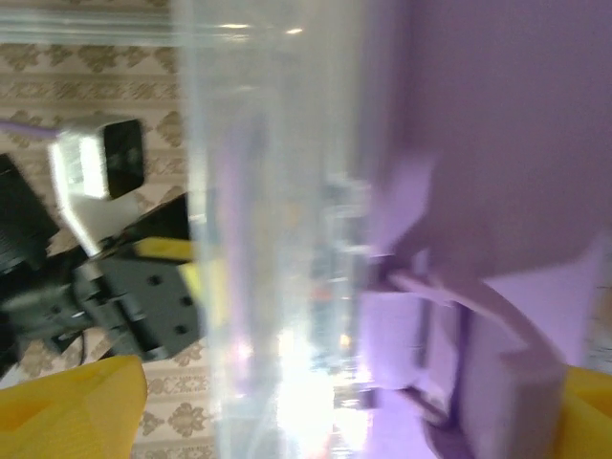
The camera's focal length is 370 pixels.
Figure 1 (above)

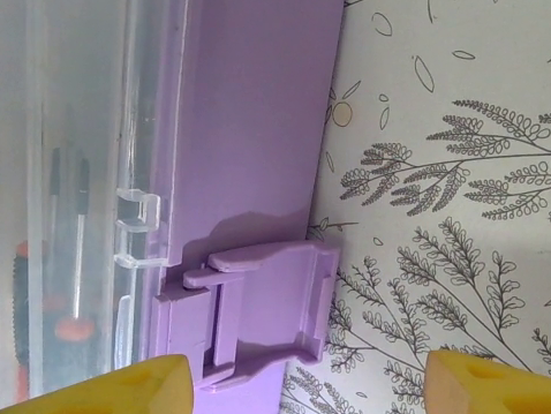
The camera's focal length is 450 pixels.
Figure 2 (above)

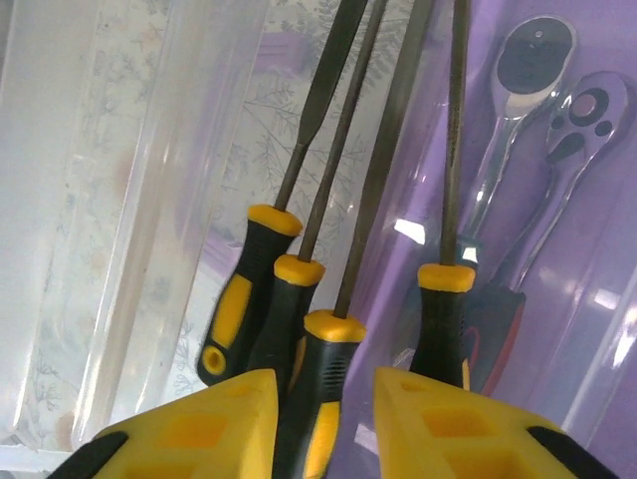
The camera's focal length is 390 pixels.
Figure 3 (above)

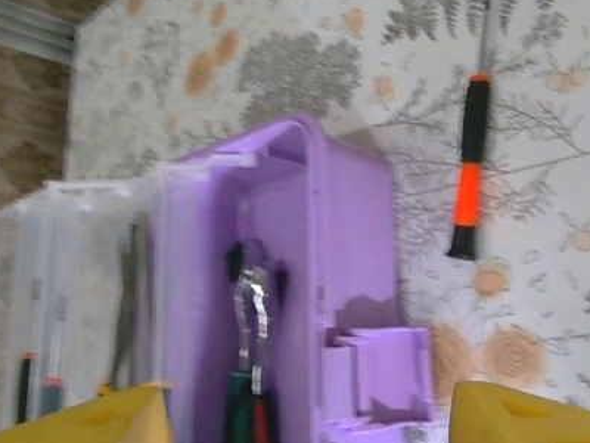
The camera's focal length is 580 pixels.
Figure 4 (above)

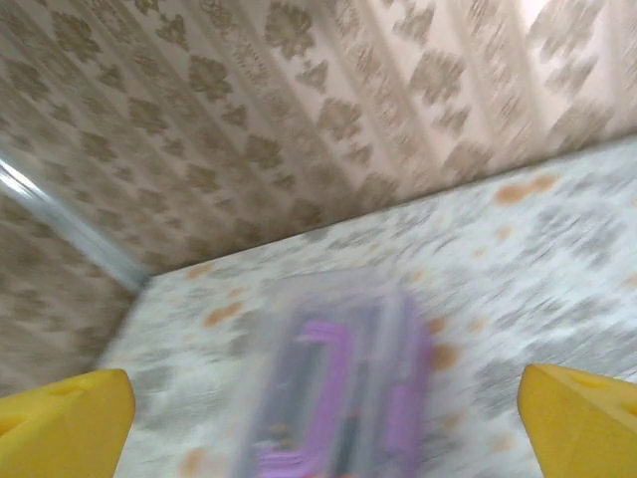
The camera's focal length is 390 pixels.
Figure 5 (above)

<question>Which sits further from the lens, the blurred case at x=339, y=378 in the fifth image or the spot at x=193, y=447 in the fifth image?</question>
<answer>spot at x=193, y=447 in the fifth image</answer>
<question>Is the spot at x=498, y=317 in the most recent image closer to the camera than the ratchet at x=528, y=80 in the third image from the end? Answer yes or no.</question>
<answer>No</answer>
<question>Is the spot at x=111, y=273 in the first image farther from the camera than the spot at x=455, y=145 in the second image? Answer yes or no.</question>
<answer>Yes</answer>
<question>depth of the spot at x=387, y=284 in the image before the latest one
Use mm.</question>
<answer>311</answer>
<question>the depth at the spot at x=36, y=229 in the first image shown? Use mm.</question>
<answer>242</answer>
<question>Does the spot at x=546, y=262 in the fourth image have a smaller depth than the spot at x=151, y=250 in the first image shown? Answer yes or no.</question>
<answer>No</answer>
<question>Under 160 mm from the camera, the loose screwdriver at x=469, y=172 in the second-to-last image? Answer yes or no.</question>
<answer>No</answer>
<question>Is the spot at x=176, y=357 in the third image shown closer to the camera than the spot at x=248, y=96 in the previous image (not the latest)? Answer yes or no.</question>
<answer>Yes</answer>
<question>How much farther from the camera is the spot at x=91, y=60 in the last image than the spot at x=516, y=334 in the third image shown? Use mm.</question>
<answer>405</answer>
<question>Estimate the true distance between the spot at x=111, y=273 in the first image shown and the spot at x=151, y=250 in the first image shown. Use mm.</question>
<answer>21</answer>
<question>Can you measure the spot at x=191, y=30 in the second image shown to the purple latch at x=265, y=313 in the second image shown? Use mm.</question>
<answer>91</answer>
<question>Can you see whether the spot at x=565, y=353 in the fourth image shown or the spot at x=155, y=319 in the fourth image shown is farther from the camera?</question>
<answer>spot at x=155, y=319 in the fourth image shown</answer>
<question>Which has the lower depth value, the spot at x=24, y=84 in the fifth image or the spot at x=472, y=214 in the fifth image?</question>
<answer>spot at x=472, y=214 in the fifth image</answer>
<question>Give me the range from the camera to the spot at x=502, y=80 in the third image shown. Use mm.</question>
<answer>152</answer>
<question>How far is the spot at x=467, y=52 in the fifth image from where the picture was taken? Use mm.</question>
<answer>460</answer>
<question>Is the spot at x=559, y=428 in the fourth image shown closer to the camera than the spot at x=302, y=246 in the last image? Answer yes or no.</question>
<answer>Yes</answer>
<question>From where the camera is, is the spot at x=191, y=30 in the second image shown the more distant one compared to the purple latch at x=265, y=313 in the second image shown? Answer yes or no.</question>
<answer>No</answer>
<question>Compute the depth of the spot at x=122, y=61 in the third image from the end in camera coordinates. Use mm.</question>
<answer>258</answer>
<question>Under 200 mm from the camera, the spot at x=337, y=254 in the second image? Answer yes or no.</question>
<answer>Yes</answer>
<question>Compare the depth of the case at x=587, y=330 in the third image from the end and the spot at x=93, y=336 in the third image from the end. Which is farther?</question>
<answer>spot at x=93, y=336 in the third image from the end</answer>
